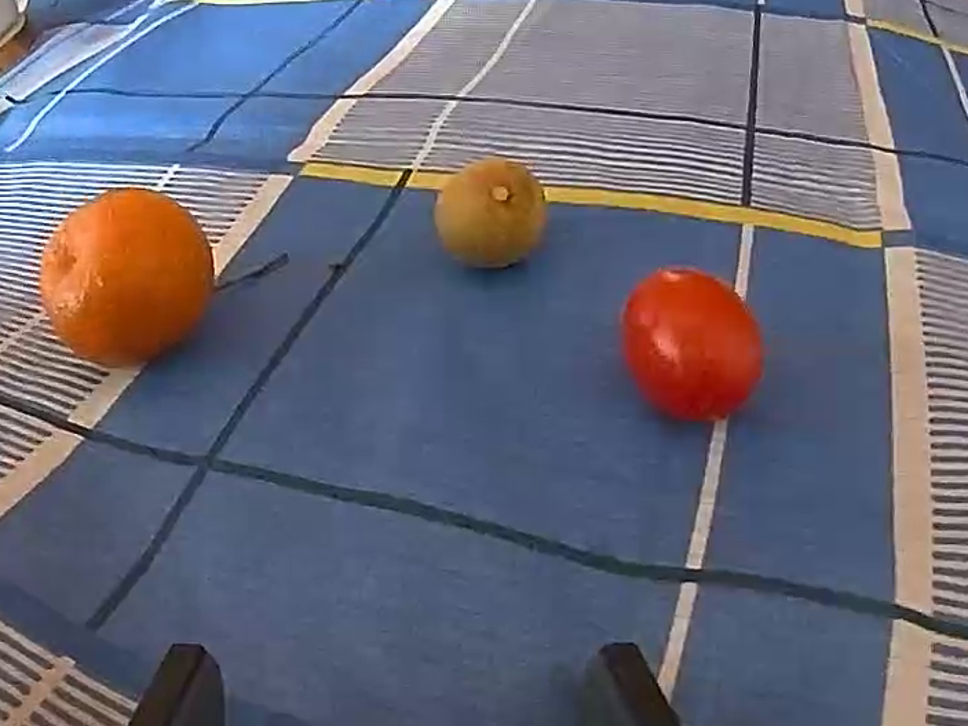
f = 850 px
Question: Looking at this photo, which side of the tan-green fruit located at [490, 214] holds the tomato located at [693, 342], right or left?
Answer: right

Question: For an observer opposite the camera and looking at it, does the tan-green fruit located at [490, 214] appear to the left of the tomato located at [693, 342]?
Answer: no

